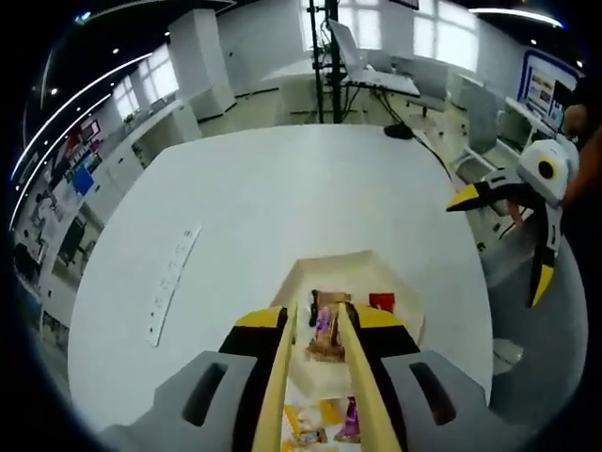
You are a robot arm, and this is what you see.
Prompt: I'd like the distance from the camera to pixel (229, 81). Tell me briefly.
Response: I'd say 316.7 cm.

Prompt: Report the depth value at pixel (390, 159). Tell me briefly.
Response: Around 47.2 cm.

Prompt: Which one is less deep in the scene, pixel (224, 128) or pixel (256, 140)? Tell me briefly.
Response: Pixel (256, 140) is closer.

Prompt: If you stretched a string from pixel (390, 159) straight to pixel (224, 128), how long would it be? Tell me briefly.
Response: It comes to 313.4 cm.

